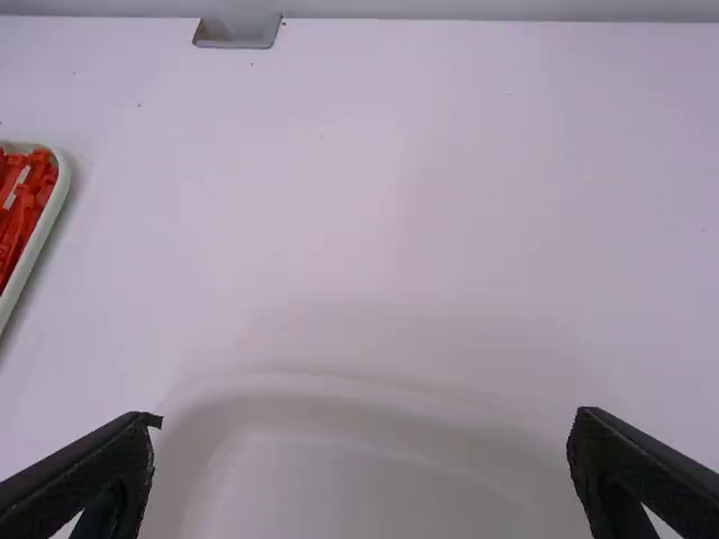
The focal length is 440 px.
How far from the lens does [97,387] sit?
0.233 metres

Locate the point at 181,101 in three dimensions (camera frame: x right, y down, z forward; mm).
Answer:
(-125, -121, 306)

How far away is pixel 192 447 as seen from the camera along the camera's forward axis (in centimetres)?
21.1

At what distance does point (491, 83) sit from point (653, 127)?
0.097m

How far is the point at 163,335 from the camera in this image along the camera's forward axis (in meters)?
0.240

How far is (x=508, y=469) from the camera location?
0.628ft

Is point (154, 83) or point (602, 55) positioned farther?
point (154, 83)

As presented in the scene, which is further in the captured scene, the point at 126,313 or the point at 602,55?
the point at 602,55

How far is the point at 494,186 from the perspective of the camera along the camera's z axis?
250 mm

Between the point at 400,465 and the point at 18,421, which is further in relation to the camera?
the point at 18,421

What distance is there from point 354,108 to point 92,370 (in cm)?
21.9

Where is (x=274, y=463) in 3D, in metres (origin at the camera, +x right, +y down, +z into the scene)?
(-0.040, 0.088, 0.206)

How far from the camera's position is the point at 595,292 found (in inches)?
8.68

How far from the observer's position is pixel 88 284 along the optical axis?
10.16 inches

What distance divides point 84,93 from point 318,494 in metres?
0.320

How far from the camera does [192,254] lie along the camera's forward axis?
0.257 m

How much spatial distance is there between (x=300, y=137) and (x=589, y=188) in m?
0.174
